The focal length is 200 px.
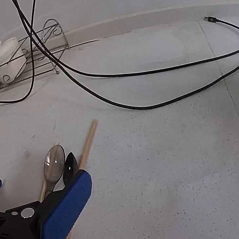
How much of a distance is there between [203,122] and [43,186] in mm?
215

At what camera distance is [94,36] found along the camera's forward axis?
0.425 m

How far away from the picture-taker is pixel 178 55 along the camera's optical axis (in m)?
0.306

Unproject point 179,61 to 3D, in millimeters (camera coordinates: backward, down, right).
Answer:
(-298, -93, 92)

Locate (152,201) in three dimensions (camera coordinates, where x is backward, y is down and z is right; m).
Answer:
(-0.184, 0.080, 0.029)

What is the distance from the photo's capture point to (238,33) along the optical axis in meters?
0.300

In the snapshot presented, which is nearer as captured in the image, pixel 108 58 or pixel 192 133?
pixel 192 133

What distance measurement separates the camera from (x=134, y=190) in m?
0.198

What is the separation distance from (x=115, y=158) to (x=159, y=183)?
59mm

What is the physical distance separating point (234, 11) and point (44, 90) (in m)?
0.420

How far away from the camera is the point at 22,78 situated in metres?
0.441

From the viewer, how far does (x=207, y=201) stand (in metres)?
0.164

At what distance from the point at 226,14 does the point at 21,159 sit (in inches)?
18.51

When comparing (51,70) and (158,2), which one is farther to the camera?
(51,70)

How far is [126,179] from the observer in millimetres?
209

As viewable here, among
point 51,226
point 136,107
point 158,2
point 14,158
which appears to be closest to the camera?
point 51,226

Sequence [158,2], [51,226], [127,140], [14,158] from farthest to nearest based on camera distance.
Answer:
[158,2]
[14,158]
[127,140]
[51,226]

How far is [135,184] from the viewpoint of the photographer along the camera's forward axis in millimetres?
202

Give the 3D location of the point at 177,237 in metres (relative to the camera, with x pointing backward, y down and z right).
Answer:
(-0.155, 0.108, 0.047)

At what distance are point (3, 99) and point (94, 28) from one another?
0.867 feet

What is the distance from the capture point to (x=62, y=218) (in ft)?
0.269

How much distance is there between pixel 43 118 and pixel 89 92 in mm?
92

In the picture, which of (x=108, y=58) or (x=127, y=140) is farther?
(x=108, y=58)
